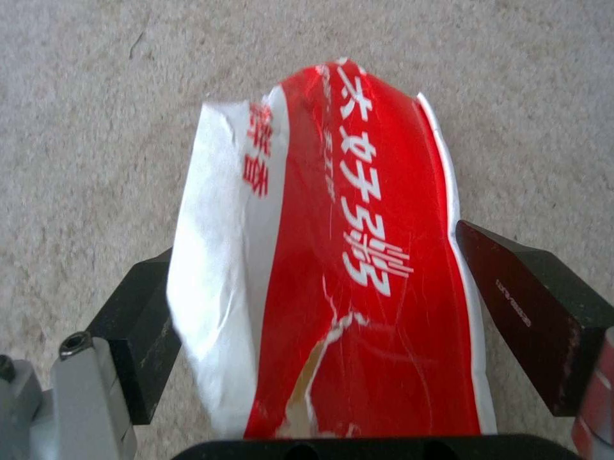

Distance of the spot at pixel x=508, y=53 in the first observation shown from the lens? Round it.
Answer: about 17 centimeters
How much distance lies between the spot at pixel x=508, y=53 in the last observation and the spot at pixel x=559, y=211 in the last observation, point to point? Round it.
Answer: about 7 centimeters
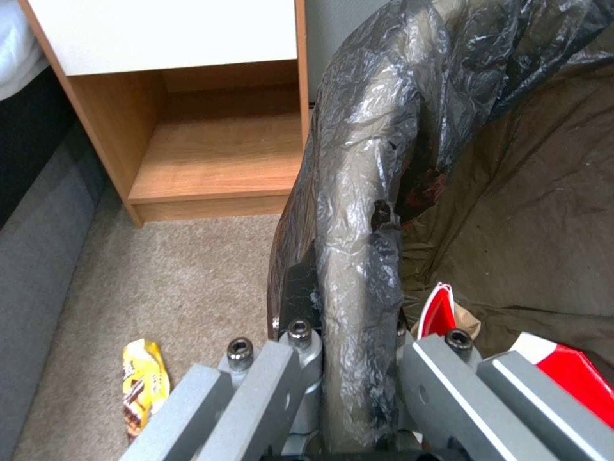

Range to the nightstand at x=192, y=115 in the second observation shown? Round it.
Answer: about 78 centimeters
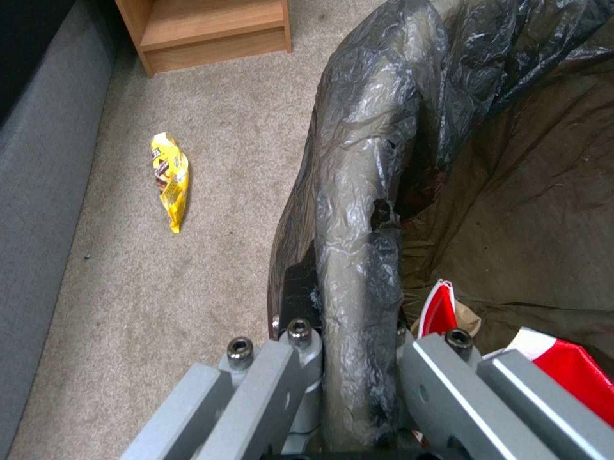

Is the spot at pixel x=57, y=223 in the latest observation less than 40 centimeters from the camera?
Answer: no
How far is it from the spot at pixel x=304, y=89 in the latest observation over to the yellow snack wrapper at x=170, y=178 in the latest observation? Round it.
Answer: about 35 centimeters
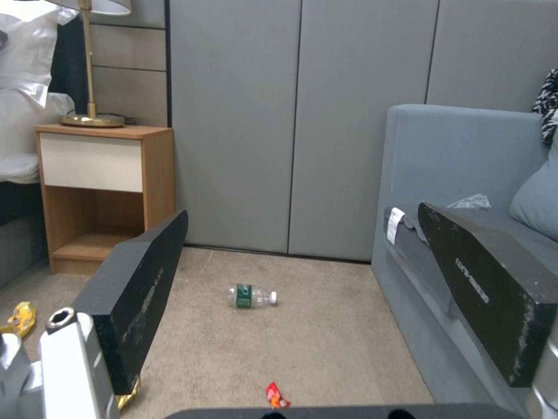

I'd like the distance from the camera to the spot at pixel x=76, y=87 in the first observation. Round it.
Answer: about 17 centimeters
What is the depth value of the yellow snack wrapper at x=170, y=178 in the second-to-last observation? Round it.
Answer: about 64 centimeters
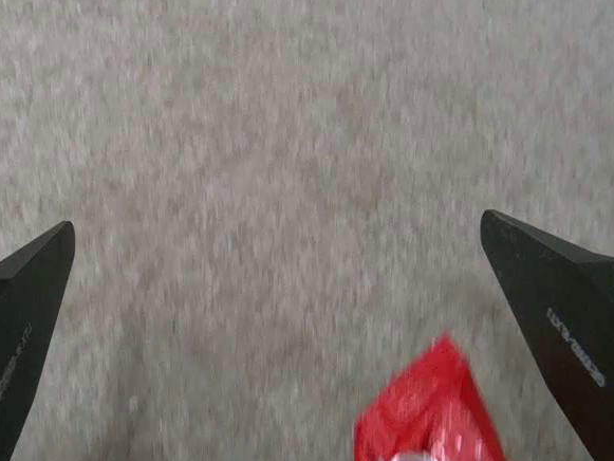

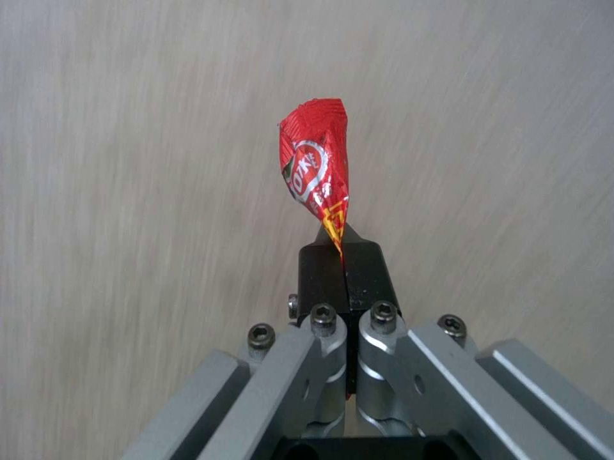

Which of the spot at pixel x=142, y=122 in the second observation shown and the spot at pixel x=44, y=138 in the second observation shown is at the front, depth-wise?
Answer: the spot at pixel x=44, y=138 in the second observation shown
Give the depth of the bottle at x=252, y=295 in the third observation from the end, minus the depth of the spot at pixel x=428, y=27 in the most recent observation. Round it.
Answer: 68 centimeters
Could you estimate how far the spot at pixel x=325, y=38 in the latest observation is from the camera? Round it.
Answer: about 28 centimeters
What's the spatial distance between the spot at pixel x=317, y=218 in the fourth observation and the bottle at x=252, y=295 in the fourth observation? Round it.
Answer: about 44 centimeters
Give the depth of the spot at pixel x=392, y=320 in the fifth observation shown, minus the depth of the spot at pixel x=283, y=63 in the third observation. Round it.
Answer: -67 centimeters
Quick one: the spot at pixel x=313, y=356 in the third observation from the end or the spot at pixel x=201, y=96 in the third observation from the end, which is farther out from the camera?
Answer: the spot at pixel x=201, y=96 in the third observation from the end
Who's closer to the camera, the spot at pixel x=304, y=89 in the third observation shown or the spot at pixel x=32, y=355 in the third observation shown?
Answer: the spot at pixel x=32, y=355 in the third observation shown
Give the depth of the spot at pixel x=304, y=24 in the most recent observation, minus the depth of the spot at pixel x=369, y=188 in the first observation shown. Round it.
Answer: 16 centimeters
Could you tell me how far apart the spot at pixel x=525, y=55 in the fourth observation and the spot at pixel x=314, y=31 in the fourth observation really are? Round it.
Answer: about 80 centimeters
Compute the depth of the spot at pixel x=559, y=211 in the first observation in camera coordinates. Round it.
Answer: about 15 centimeters
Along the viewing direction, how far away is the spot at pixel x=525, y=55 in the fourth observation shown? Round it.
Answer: about 107 centimeters
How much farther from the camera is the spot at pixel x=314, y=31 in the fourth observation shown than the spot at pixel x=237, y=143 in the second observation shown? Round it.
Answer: 35 centimeters
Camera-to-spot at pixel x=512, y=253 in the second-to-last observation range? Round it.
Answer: about 12 centimeters
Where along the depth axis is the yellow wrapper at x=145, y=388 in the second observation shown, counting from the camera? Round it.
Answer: about 50 centimeters
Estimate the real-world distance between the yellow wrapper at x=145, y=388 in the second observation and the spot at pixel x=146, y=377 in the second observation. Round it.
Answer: about 1 centimeter
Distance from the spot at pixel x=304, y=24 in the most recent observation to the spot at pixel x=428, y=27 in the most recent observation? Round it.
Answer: about 11 centimeters
